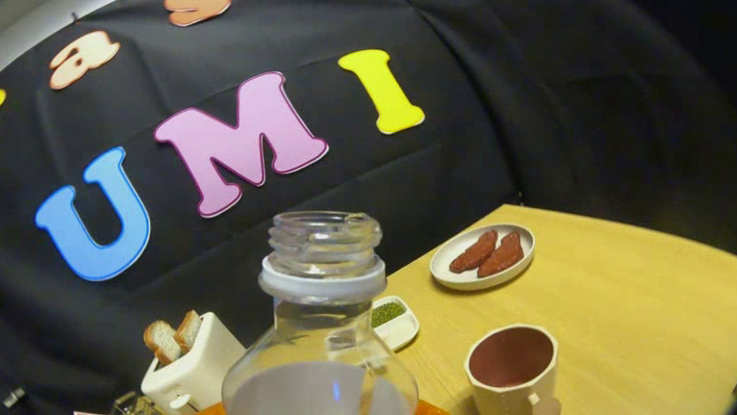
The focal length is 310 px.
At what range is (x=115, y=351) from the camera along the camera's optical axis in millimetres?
514

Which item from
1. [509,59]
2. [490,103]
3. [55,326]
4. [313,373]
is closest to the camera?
[313,373]

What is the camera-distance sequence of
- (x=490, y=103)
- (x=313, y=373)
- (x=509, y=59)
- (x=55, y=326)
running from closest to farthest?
(x=313, y=373) → (x=55, y=326) → (x=509, y=59) → (x=490, y=103)

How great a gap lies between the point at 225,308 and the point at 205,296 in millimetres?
60

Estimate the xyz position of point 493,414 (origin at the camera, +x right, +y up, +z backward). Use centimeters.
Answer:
(11.6, -18.9, -19.6)

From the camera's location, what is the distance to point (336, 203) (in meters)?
0.762

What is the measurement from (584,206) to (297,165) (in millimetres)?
874

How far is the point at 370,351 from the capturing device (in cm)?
8.0

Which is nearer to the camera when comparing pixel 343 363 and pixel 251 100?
pixel 343 363

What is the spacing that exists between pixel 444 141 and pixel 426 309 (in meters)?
0.588

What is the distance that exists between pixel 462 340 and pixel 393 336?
0.366 feet

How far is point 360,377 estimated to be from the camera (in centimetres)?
7.3

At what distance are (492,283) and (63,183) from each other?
994 mm

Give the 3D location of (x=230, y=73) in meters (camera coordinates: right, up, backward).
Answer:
(-0.332, 0.420, -0.701)

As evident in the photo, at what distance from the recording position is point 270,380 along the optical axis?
0.071 meters

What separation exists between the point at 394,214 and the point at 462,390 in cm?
56.6

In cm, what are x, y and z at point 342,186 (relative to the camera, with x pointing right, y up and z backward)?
(-6.3, 6.1, -77.2)

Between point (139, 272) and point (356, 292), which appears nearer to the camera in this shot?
point (356, 292)

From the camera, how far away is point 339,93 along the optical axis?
31.18 inches

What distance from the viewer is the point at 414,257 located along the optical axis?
0.828 meters

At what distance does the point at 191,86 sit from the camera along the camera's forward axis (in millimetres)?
665

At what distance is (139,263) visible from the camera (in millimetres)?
580

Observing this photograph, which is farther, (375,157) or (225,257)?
(375,157)
